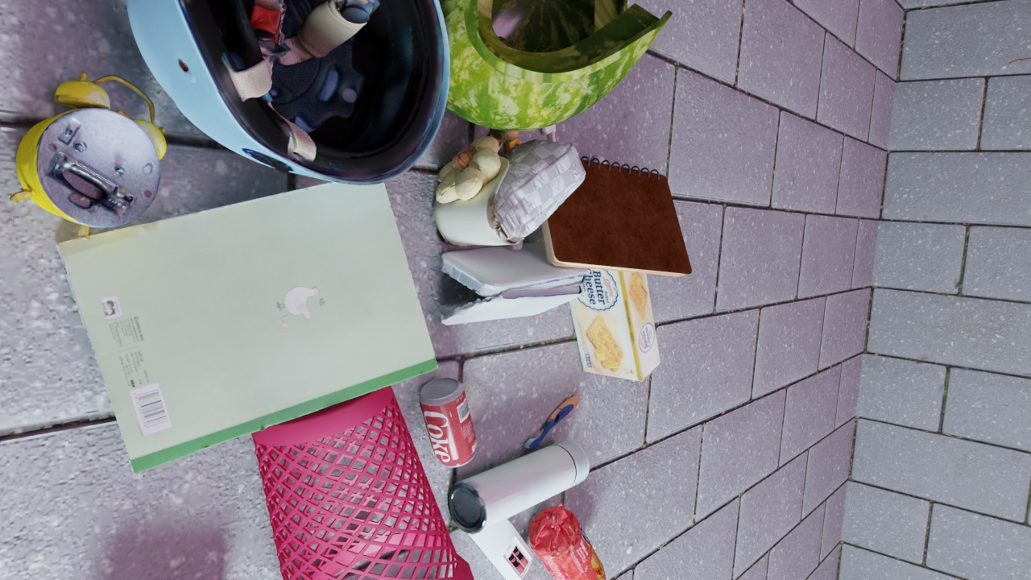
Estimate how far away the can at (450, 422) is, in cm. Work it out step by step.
Edges: (437, 378), (460, 466)
Physical size across the view ≈ 10.6 cm
Size in pixels = sqrt((460 - 437)^2 + (466 - 378)^2) = 91 px
Focal length ≈ 740 px
Depth = focal length * physical size / size in pixels = 740 * 10.6 / 91 = 86.2 cm
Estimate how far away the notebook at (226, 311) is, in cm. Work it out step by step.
Edges: (95, 359), (406, 255)
Physical size across the view ≈ 26.5 cm
Size in pixels = sqrt((406 - 95)^2 + (359 - 255)^2) = 328 px
Depth = focal length * physical size / size in pixels = 740 * 26.5 / 328 = 59.8 cm
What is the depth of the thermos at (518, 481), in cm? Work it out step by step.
Edges: (450, 515), (586, 455)
Physical size across the view ≈ 19.8 cm
Size in pixels = sqrt((586 - 450)^2 + (515 - 455)^2) = 149 px
Depth = focal length * physical size / size in pixels = 740 * 19.8 / 149 = 98.3 cm
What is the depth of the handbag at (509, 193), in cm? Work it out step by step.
Edges: (443, 239), (579, 156)
Physical size across the view ≈ 18.2 cm
Size in pixels = sqrt((579 - 443)^2 + (239 - 156)^2) = 159 px
Depth = focal length * physical size / size in pixels = 740 * 18.2 / 159 = 84.7 cm
